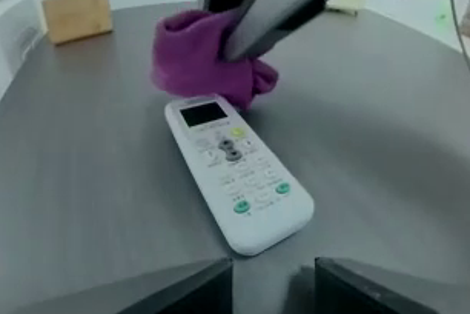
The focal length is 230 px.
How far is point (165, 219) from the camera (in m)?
0.12
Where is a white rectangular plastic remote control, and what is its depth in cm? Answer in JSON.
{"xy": [258, 205], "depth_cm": 11.1}
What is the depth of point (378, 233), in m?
0.13
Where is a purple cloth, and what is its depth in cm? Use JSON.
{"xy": [188, 66], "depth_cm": 14.0}
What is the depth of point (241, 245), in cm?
10.0
